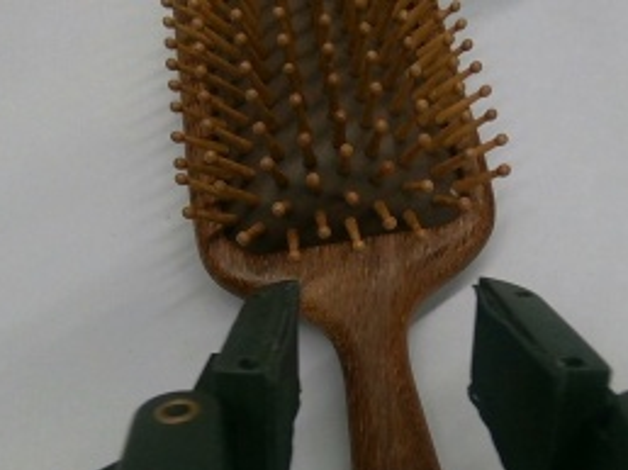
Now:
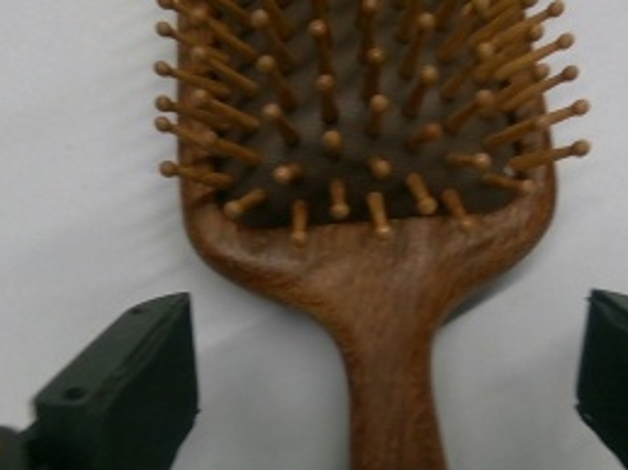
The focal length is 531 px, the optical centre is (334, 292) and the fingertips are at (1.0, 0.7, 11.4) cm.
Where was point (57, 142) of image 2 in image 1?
[88, 201]
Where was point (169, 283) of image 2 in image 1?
[190, 307]
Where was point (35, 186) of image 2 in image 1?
[73, 238]
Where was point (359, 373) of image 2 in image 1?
[350, 359]
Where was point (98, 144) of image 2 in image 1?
[122, 200]
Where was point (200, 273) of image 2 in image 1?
[215, 296]
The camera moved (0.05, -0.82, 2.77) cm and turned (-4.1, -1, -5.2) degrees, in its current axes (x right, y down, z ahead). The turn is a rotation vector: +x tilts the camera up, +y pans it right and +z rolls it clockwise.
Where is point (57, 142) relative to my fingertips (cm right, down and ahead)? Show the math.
In image 1: (88, 201)
Lens distortion: small
With the camera's turn undone = (88, 201) rotated by (4.1, 1, 5.2) degrees = (106, 140)
Shift in x = 106 - 57 = 49 px
Pixels from centre = 106 - 334 = -228 px
Depth = (focal length * move right - pixels from centre * move ahead) / shift = (531 * 0.05 - (-228) * 2.77) / 49 = (26.55 - (-631.56)) / 49 = 658.11 / 49 = 13.4 cm
Right of the camera = (x - centre x) * depth / focal length = (57 - 334) * 13.4 / 531 = -7.0 cm
Down from the camera = (y - centre y) * depth / focal length = (142 - 292) * 13.4 / 531 = -3.8 cm
From the fingertips = (right, down, depth) - fingertips = (-7.0, -3.8, 13.4) - (1.0, 0.7, 11.4) = (-8.0, -4.5, 2.0) cm
Between the fingers? no
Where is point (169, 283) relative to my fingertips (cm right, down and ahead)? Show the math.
In image 1: (190, 307)
Lens distortion: small
With the camera's turn undone = (190, 307) rotated by (4.1, 1, 5.2) degrees = (201, 256)
Shift in x = 201 - 169 = 32 px
Pixels from centre = 201 - 334 = -133 px
Depth = (focal length * move right - pixels from centre * move ahead) / shift = (531 * 0.05 - (-133) * 2.77) / 32 = (26.55 - (-368.41)) / 32 = 394.96 / 32 = 12.3 cm
Right of the camera = (x - centre x) * depth / focal length = (169 - 334) * 12.3 / 531 = -3.8 cm
Down from the camera = (y - centre y) * depth / focal length = (283 - 292) * 12.3 / 531 = -0.2 cm
From the fingertips = (right, down, depth) - fingertips = (-3.8, -0.2, 12.3) - (1.0, 0.7, 11.4) = (-4.8, -0.9, 0.9) cm
Between the fingers? maybe
